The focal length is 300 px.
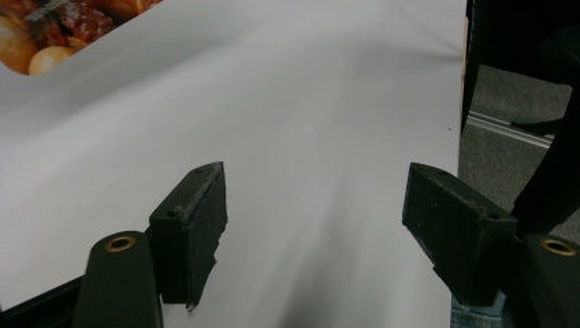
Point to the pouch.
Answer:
[55, 30]

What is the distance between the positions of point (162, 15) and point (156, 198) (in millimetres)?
215

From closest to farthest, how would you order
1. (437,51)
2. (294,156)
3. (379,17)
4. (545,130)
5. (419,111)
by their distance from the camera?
(294,156) < (419,111) < (437,51) < (379,17) < (545,130)

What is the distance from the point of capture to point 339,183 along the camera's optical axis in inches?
6.90

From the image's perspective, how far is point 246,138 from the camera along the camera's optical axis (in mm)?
194

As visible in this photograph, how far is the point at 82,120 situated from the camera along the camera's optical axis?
0.196 m

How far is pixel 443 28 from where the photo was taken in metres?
0.309

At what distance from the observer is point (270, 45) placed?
0.266 meters

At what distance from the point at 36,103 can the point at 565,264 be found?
281 mm

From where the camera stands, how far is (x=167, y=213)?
70 millimetres

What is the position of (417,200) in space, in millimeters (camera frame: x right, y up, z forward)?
(41, -12, 94)

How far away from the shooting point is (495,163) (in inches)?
40.45

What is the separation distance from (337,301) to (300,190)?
0.202 feet

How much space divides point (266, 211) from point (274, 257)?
0.087 feet

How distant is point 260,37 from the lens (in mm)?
273

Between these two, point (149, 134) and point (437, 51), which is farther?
point (437, 51)

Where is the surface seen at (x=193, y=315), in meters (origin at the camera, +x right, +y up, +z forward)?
(-0.041, -0.066, 0.128)
